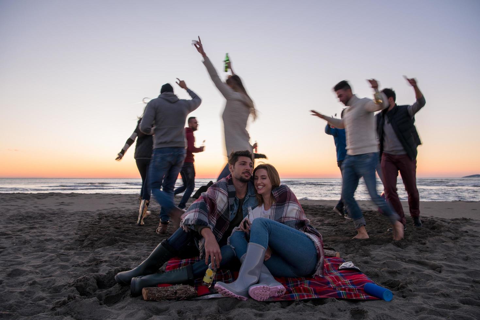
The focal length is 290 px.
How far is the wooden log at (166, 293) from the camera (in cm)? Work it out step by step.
Edges: (142, 295), (196, 291)
Physical size ≈ 39.9 cm
Size in the image = √((196 - 142)² + (295 - 291)²) = 54 px
Depth = focal length × physical size / size in the image = 290 × 39.9 / 54 = 214.3 cm
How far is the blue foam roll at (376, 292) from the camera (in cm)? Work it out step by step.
Edges: (363, 285), (392, 298)
Physical size ≈ 22.6 cm
Size in the image = √((392 - 363)² + (298 - 285)²) = 32 px
Depth = focal length × physical size / size in the image = 290 × 22.6 / 32 = 204.8 cm
